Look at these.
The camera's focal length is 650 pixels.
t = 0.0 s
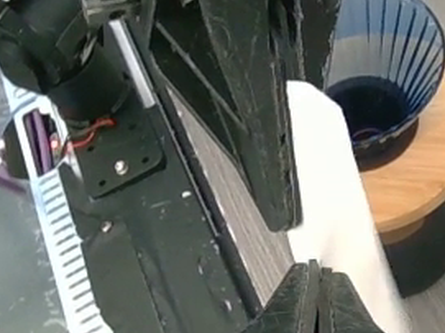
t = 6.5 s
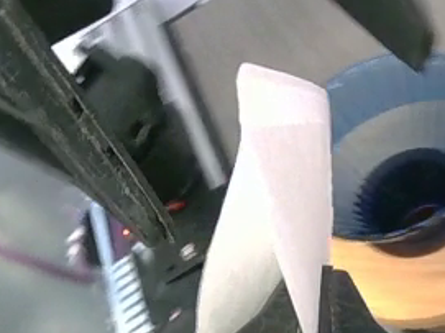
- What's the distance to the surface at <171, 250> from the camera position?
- ~21.4 inches
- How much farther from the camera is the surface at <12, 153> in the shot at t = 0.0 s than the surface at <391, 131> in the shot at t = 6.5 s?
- 12.3 inches
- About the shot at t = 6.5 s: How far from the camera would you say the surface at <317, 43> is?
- ~24.1 inches
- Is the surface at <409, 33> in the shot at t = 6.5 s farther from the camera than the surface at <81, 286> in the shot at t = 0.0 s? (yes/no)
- no
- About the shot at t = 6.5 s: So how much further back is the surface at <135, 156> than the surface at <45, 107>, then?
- ~14.4 inches
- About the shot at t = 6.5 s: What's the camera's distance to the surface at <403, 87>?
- ~11.3 inches
